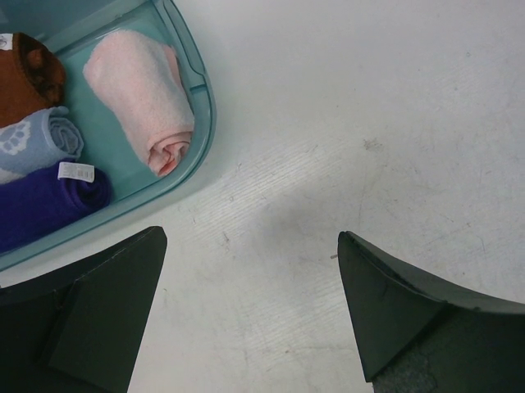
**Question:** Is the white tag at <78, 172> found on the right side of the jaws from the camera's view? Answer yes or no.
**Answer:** No.

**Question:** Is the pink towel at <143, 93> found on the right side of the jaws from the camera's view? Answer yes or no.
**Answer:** No.

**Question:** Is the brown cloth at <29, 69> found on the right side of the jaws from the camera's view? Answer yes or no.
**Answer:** No.

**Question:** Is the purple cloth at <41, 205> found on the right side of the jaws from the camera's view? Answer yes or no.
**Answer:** No.

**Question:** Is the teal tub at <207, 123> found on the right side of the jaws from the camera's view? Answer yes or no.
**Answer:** No.

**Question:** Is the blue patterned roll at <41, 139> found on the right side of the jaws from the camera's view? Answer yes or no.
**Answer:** No.

